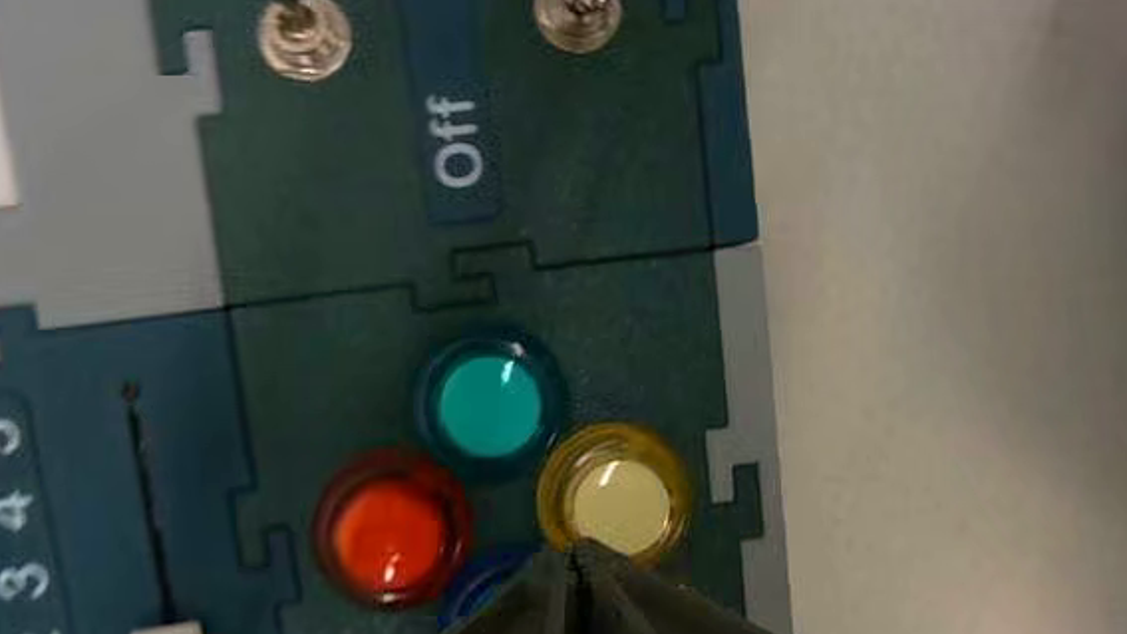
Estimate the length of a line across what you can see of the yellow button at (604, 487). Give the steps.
Physical size: about 3.2 cm
Edge pixels: (540, 477), (691, 502)
Size in the image = sqrt((691 - 540)^2 + (502 - 477)^2) = 153 px
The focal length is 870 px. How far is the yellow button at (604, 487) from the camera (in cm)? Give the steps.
Distance = focal length * physical size / size in the image = 870 * 3.2 / 153 = 18.2 cm
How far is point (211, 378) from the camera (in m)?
0.17
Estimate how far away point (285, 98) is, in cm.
16.9
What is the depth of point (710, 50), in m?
0.17
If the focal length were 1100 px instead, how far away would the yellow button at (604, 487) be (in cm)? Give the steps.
Distance = focal length * physical size / size in the image = 1100 * 3.2 / 153 = 23.0 cm
